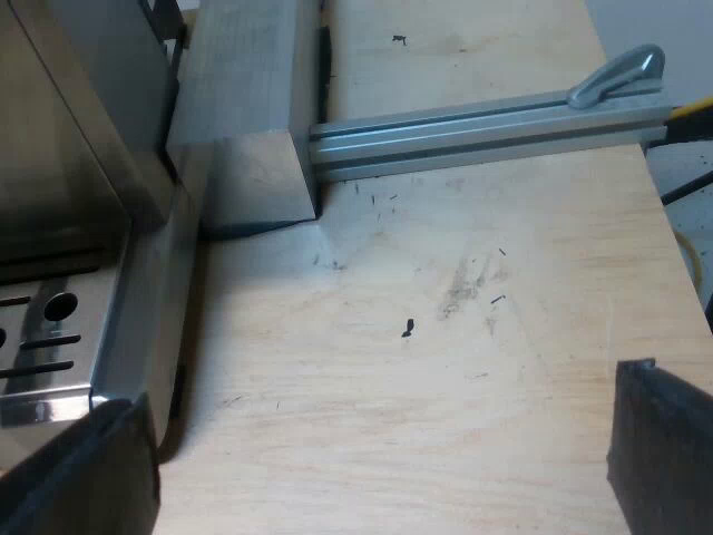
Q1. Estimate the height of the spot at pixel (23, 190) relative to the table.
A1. Roughly 0.089 m

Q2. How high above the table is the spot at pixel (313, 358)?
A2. Roughly 0.000 m

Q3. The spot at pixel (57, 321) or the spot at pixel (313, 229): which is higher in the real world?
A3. The spot at pixel (57, 321)

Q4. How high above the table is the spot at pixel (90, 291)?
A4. Roughly 0.059 m

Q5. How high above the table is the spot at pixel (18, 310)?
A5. Roughly 0.059 m

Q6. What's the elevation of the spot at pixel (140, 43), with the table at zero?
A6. Roughly 0.117 m

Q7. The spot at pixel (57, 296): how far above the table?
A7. Roughly 0.058 m

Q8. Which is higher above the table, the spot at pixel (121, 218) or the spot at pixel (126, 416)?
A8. The spot at pixel (126, 416)

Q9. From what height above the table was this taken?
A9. Roughly 0.330 m

